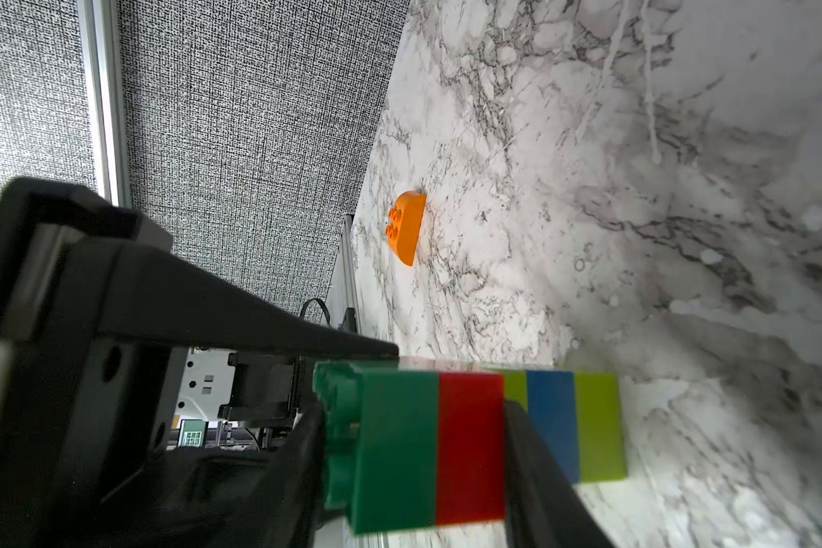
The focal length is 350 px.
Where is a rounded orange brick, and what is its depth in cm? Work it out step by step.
Pixel: (405, 229)
Opposite edges: (397, 257), (410, 191)
Apparent size = √((410 − 397)² + (257 − 191)²) = 67 px
Physical size ≈ 5.7 cm
Depth = focal length × physical size / apparent size = 350 × 5.7 / 67 = 29.8 cm
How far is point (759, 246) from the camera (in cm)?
9.1
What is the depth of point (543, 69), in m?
0.183
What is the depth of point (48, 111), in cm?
53.5
